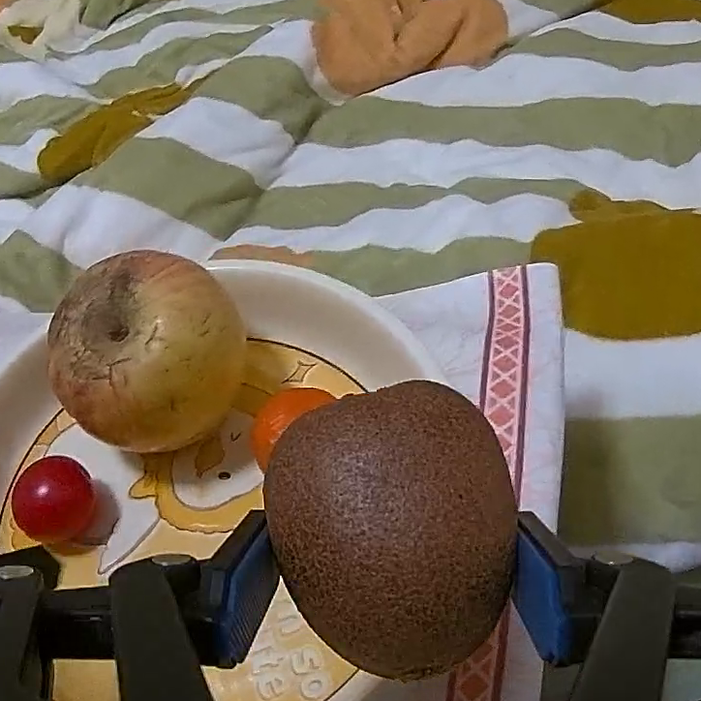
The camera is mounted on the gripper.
<question>how wide would u say the rough brown kiwi is
Answer in m. No need to be exact.</question>
<answer>Approx. 0.05 metres.</answer>
<question>Checking: how far is the rough brown kiwi from my camera right now in m? No need to be exact.</question>
<answer>Approx. 0.13 metres.</answer>
